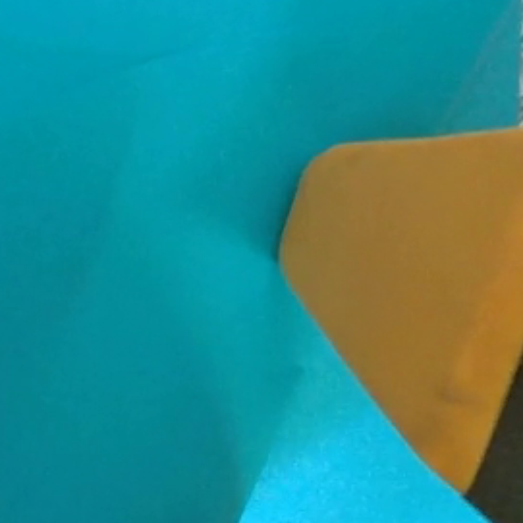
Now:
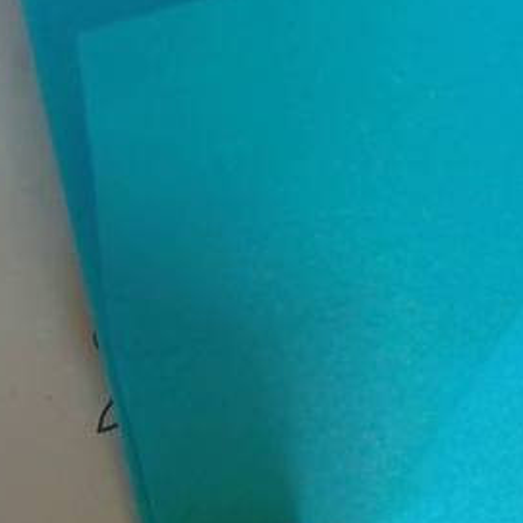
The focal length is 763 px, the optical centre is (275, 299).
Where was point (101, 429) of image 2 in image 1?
out of view
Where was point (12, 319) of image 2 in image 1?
out of view
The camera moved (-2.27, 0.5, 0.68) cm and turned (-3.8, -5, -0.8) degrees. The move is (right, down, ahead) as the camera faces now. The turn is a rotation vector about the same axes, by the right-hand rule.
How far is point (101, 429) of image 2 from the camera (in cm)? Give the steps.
In image 1: out of view, so can't triangulate
Depth by eye ~ 7.3 cm
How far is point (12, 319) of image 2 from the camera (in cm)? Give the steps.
In image 1: out of view, so can't triangulate
Depth by eye ~ 6.5 cm
